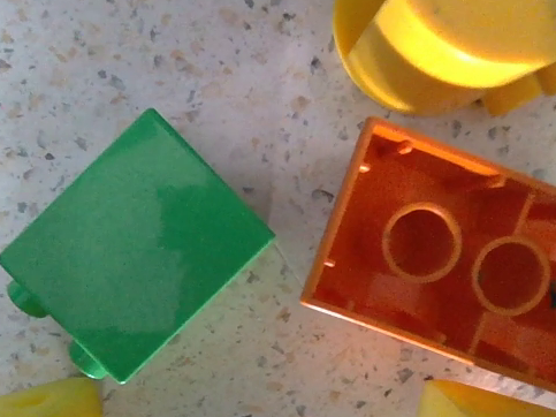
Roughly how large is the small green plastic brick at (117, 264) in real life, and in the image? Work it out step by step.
Real size ≈ 3.8 cm
Edges: (58, 323), (212, 172)
Apparent size = √((212 − 58)² + (323 − 172)²) = 216 px
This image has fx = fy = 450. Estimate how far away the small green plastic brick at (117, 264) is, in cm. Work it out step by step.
Distance from the camera = focal length × real size / apparent size = 450 × 3.8 / 216 = 7.9 cm
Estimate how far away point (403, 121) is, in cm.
9.3
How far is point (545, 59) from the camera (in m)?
0.062
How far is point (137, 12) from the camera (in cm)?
9.0
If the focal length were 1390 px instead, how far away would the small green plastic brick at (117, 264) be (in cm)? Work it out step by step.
Distance from the camera = focal length × real size / apparent size = 1390 × 3.8 / 216 = 24.5 cm
